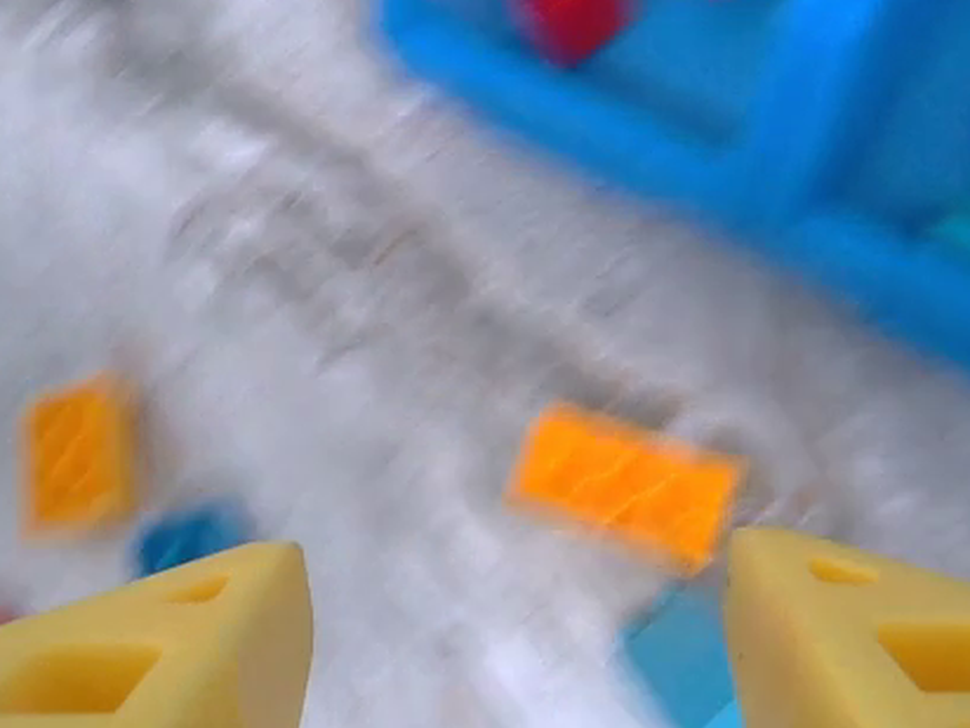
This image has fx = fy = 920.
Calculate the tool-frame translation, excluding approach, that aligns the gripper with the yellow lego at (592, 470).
27 millimeters to the right, 119 millimeters down.
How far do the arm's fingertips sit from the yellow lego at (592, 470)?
201 millimeters.
